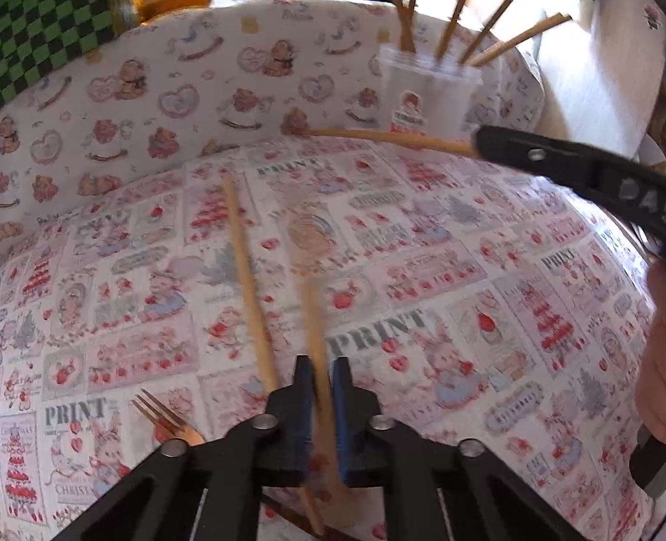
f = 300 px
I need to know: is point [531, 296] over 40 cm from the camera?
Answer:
No.
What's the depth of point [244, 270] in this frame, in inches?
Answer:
6.4 in.
